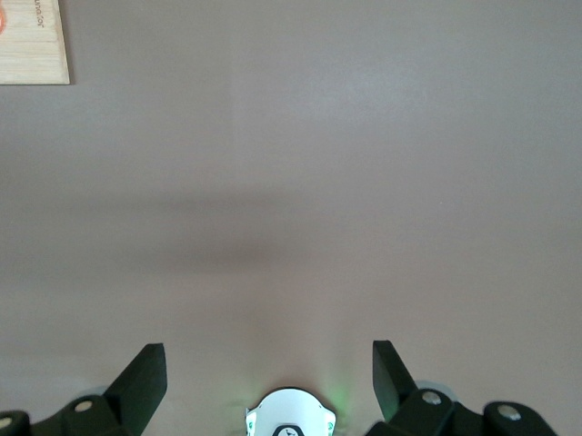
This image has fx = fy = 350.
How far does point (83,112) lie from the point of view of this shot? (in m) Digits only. 0.614
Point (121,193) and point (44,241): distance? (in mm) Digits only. 188
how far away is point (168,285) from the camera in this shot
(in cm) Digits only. 68.7
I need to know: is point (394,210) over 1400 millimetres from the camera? no
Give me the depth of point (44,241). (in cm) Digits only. 67.3
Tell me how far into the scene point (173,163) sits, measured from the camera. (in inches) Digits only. 24.8
